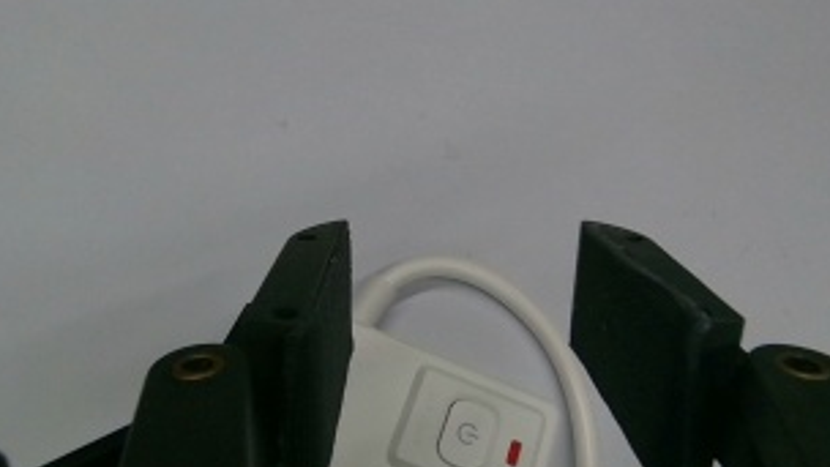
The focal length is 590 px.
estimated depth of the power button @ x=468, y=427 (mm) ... 161
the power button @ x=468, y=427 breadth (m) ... 0.013
